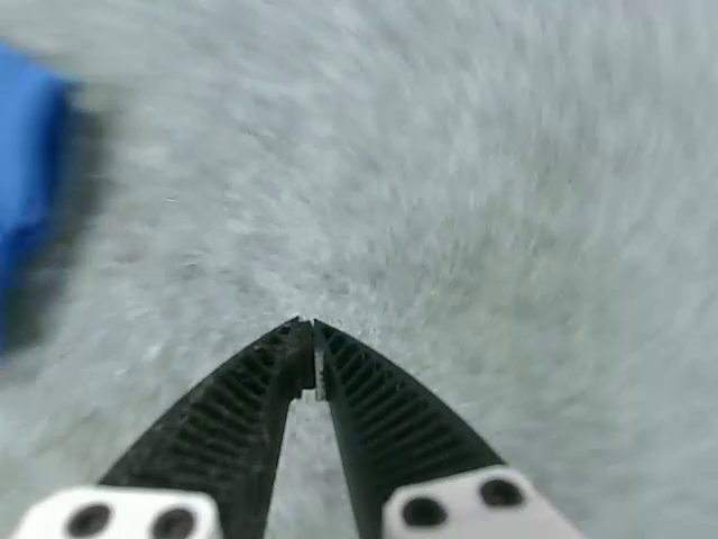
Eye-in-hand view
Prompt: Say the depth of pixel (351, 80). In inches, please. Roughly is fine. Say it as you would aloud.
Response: eight inches

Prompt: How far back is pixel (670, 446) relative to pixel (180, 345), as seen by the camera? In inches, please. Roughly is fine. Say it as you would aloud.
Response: two inches

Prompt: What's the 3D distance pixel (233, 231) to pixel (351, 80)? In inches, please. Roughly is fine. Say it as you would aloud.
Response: three inches

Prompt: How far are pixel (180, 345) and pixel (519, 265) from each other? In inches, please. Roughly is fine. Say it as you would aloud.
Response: six inches

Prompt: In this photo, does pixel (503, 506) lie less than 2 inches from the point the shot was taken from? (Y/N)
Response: N

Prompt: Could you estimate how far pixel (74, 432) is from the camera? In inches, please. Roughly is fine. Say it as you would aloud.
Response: eight inches

